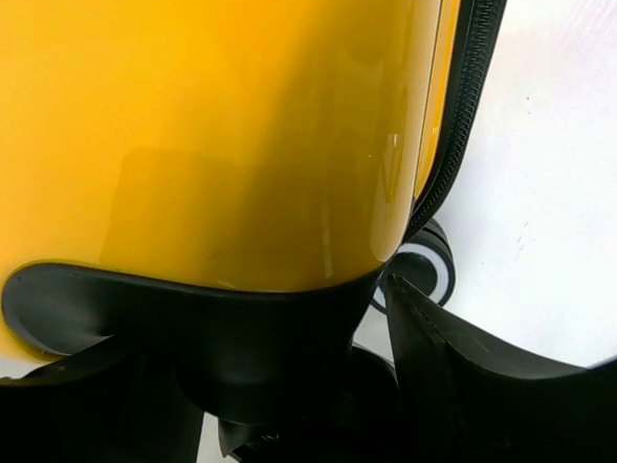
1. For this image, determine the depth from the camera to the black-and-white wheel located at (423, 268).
22.8 centimeters.
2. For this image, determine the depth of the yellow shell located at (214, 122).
7.7 centimeters.
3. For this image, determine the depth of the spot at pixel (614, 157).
21.0 centimeters.
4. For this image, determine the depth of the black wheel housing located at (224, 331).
9.3 centimeters.
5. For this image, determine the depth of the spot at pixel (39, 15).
7.3 centimeters.
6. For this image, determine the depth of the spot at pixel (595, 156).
21.2 centimeters.
